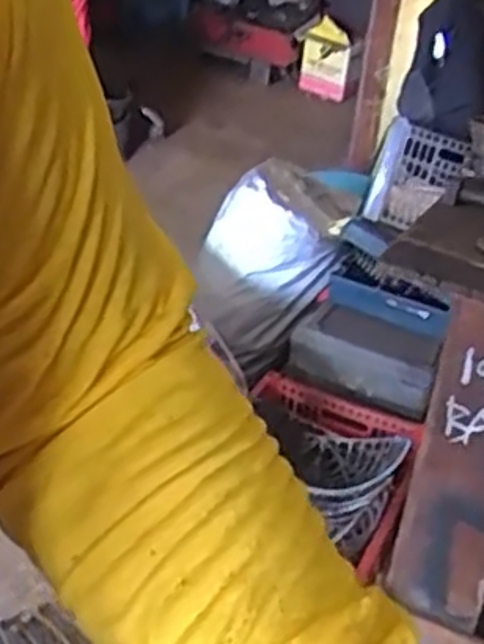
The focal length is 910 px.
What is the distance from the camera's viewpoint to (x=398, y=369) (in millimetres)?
1610

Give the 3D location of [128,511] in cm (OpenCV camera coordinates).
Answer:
(-3.8, 6.2, 31.0)

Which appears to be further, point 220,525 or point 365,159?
point 365,159

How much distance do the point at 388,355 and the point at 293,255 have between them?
245 mm

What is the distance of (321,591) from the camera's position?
290mm

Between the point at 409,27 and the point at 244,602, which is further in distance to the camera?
the point at 409,27

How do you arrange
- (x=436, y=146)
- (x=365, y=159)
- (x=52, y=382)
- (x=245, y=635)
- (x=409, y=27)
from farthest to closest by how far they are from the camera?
(x=365, y=159), (x=409, y=27), (x=436, y=146), (x=52, y=382), (x=245, y=635)

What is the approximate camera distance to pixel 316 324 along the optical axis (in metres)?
1.67

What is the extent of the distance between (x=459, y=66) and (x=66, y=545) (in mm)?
1443

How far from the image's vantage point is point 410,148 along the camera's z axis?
162.4 centimetres

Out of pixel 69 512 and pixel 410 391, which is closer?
pixel 69 512

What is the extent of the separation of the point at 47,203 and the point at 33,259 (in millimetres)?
19

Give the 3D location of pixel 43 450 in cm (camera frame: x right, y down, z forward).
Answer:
(-7.1, 4.5, 33.1)

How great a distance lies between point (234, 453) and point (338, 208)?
63.10 inches

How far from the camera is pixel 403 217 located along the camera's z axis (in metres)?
1.61

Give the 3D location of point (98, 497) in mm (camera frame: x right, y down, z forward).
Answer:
(-49, 58, 315)

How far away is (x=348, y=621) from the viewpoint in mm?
279

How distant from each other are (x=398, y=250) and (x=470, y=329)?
0.12 metres

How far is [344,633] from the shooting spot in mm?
273

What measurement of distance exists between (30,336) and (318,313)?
4.577 ft

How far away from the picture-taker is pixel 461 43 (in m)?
1.58

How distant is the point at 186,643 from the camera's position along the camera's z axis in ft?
0.94

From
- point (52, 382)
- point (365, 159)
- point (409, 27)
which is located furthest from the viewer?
point (365, 159)
